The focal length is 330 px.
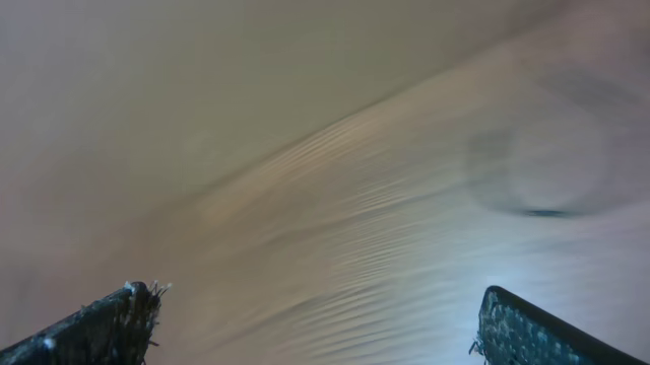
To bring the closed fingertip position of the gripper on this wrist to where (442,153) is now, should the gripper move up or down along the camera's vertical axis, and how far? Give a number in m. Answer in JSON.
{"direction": "up", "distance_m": 0.069}

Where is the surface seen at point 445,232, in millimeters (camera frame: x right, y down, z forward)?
(137, 57, 365)

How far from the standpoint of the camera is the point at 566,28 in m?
0.379

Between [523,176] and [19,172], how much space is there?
2.547 ft

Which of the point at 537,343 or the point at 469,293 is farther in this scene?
the point at 469,293

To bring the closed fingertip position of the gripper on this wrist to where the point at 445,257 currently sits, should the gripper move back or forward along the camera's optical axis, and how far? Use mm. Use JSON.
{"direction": "forward", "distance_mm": 260}

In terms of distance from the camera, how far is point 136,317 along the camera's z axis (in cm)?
8.2

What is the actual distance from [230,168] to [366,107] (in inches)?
10.79

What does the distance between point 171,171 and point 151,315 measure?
0.565 meters

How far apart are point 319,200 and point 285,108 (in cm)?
14.4

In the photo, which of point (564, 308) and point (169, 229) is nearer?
point (564, 308)

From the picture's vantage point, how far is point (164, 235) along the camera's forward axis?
0.672 m

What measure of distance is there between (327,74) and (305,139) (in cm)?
13.5

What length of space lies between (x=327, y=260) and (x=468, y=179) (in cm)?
20.1

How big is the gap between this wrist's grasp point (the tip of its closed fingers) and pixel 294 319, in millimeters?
364

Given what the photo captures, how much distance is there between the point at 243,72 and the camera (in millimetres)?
428

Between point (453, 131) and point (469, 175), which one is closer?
point (469, 175)

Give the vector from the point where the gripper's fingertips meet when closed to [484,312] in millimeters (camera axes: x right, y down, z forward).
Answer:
(46, 2, -3)

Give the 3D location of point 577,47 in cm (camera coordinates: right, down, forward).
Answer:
(28.6, -15.0, 36.4)

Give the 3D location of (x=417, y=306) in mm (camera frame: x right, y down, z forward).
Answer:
(102, 134, 350)

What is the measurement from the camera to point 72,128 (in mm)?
489

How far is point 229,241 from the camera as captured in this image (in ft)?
1.821

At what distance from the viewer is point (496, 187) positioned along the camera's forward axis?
0.354 m

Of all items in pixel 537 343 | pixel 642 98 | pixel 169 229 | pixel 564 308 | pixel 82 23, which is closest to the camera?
pixel 537 343

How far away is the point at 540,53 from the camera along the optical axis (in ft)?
1.262

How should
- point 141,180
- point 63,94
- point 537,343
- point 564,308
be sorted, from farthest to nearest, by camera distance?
point 141,180 > point 63,94 > point 564,308 > point 537,343

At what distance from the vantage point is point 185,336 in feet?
1.720
